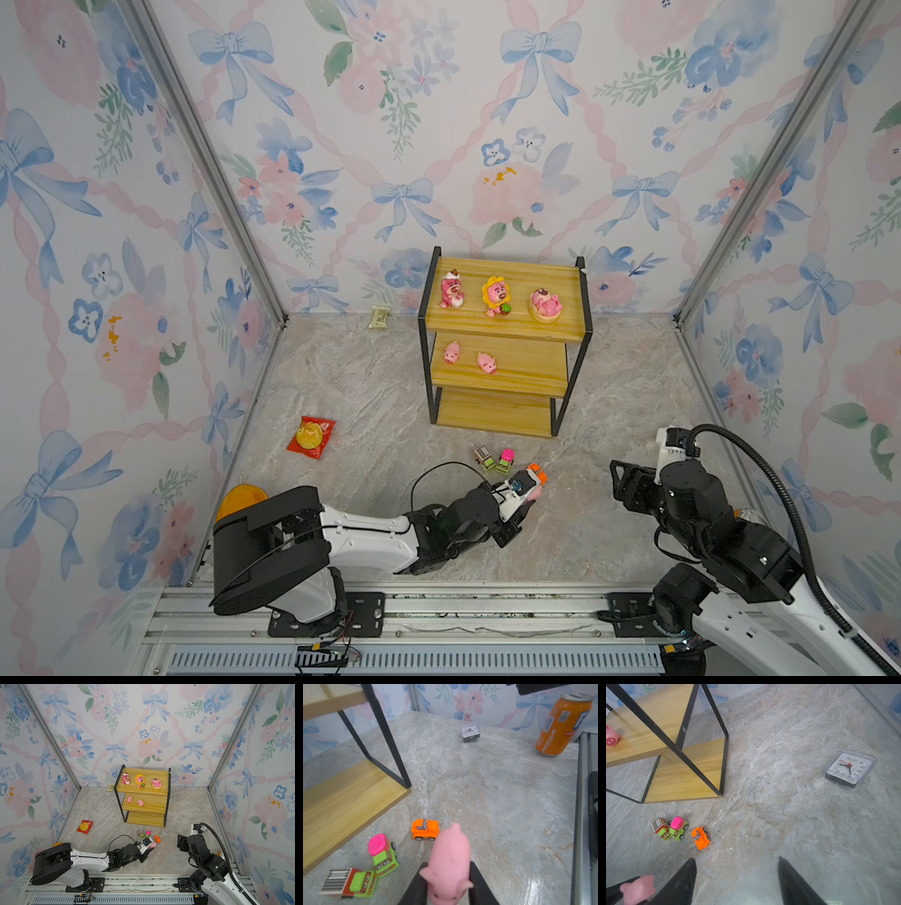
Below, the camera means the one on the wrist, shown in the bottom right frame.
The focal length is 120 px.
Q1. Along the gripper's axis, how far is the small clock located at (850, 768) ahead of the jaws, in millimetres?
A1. 166mm.

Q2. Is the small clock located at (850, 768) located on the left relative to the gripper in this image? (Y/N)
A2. N.

